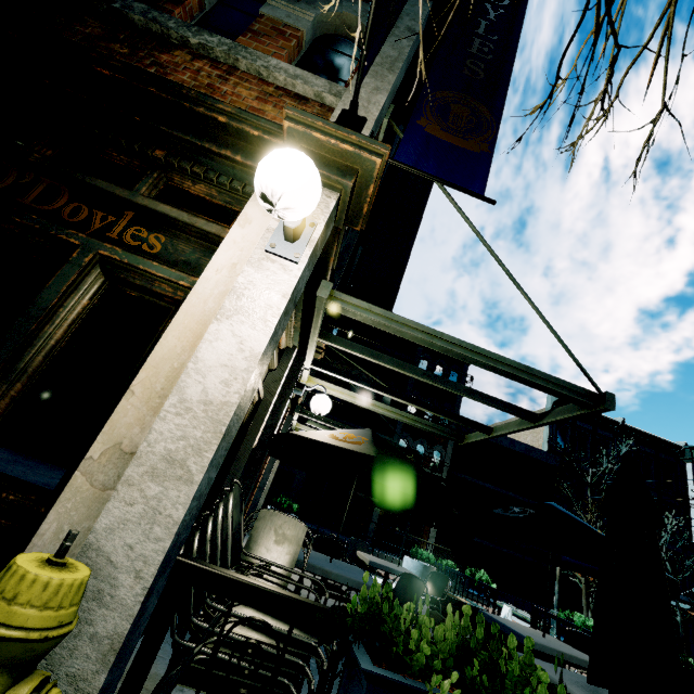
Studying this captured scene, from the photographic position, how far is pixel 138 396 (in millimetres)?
1730

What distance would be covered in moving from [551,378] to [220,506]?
3.09 metres

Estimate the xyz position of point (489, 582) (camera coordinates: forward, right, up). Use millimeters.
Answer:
(8938, 3673, -6075)

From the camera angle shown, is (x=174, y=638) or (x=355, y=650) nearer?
(x=355, y=650)

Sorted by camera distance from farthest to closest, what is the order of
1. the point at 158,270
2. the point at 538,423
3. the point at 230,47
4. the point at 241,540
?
the point at 538,423
the point at 230,47
the point at 241,540
the point at 158,270

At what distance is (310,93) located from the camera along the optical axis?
2.78m

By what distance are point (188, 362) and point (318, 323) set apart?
1981 mm

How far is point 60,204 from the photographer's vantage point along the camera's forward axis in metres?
2.27

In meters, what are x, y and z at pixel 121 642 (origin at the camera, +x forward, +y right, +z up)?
(1.26, -0.82, -1.07)

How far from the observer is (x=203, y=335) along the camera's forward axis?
6.25 ft

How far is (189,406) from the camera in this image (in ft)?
5.27

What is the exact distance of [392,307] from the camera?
5.75 meters

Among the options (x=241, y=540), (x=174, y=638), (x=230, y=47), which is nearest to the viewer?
(x=174, y=638)

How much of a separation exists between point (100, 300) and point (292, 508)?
10567mm

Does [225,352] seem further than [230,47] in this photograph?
No

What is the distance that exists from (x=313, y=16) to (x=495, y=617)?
7.51m

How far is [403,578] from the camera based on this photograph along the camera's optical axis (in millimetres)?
4812

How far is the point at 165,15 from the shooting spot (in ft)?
9.02

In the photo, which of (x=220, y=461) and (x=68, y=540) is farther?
(x=220, y=461)

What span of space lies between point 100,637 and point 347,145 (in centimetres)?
265

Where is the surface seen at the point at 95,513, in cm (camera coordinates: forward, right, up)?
(152, -110, -73)

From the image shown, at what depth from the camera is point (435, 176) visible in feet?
8.86

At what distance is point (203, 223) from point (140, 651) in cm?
222
